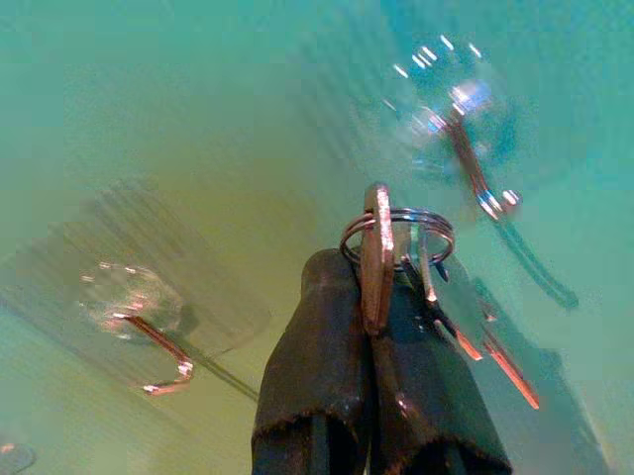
the surface at (311, 223) distance from the metal prong @ (469, 161) (mm) = 38
the surface at (65, 182) ↔ the surface at (532, 235) distance (mm) = 111
the metal prong @ (469, 161) vs the surface at (187, 452) farther = surface at (187, 452)
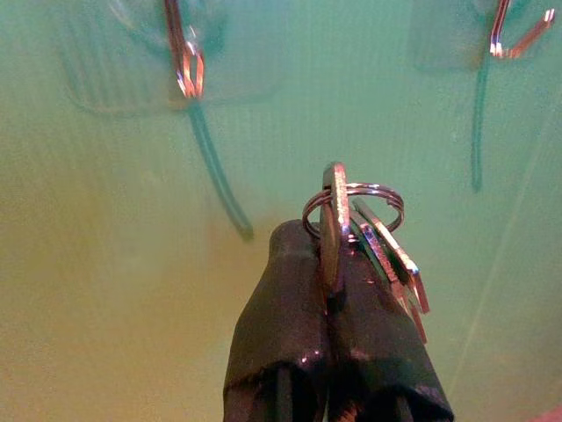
the surface at (117, 120) distance from the hook @ (186, 61) (mm) = 23
the surface at (316, 153) ↔ the surface at (126, 263) distance (mm) = 71
the surface at (316, 153) vs the hook @ (186, 61) farther = surface at (316, 153)
